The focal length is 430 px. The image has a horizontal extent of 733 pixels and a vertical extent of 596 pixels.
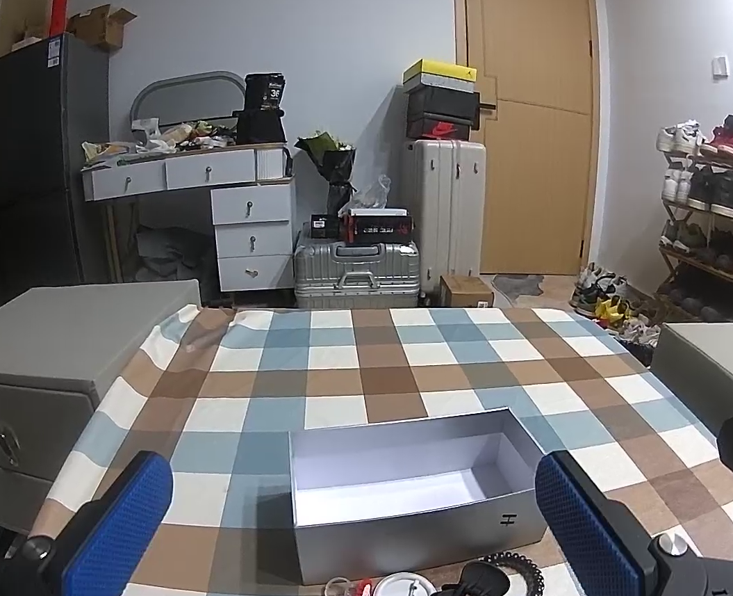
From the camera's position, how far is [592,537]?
0.233 ft

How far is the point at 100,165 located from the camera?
157.4cm

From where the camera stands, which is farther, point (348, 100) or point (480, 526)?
point (348, 100)

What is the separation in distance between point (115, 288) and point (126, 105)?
1780 mm

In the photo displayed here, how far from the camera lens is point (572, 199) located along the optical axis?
2307 millimetres

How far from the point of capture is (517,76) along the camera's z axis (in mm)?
2050

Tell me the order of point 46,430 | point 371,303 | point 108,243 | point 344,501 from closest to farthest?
point 344,501, point 46,430, point 371,303, point 108,243

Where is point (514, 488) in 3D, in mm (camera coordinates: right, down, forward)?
(122, 153, 310)

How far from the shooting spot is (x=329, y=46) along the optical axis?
191.6cm

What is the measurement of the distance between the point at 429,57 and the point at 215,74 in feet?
3.56

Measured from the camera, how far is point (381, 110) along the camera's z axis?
206.1 cm

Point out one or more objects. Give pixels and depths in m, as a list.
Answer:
- checked tablecloth [353,361]: 0.544 m

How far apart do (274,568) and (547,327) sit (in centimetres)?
55.8

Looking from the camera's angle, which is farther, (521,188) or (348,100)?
(521,188)

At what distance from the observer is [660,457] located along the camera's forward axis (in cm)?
34.3

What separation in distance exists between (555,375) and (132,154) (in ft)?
6.04

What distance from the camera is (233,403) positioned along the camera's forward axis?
447 millimetres

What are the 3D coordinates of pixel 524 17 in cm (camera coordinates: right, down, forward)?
(89.4, -160.8, 192.6)
